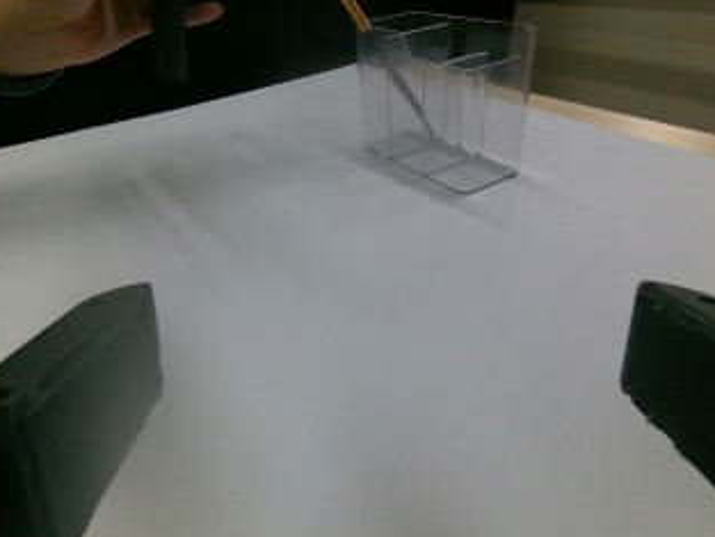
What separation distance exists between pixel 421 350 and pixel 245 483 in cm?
9.3

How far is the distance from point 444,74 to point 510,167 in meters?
0.086

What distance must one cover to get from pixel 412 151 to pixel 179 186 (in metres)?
0.186

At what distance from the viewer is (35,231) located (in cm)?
35.3

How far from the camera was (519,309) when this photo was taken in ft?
0.796

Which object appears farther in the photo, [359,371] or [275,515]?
[359,371]

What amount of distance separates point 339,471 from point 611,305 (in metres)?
0.153

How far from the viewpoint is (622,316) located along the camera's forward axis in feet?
0.764

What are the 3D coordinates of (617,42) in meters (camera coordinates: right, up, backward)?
(0.693, 0.602, -1.327)

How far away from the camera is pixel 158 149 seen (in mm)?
467

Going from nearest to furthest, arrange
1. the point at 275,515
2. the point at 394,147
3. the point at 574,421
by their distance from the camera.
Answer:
the point at 275,515 → the point at 574,421 → the point at 394,147

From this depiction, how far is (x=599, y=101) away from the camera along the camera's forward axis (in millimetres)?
1423

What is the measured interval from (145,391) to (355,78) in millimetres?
597

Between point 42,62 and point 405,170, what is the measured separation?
27.2 centimetres

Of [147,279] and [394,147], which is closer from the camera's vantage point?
[147,279]

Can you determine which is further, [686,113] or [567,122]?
[686,113]

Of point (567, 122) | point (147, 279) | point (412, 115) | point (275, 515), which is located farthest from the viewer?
point (567, 122)

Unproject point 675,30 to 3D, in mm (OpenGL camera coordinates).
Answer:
(779, 583, -1225)

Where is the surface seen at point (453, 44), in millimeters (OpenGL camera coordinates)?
(71, 166, -368)

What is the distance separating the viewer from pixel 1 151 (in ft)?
1.669

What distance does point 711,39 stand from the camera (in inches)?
46.49

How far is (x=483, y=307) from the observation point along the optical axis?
0.246 metres

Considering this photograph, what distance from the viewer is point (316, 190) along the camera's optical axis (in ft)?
1.206
